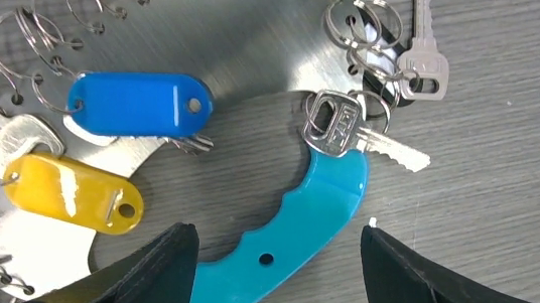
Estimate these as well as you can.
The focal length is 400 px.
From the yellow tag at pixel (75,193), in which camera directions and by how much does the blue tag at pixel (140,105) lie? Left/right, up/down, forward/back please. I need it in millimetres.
right: 26 mm / up: 30 mm / back: 6 mm

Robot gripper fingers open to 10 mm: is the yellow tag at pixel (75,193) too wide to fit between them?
yes

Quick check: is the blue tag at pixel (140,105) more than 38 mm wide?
no

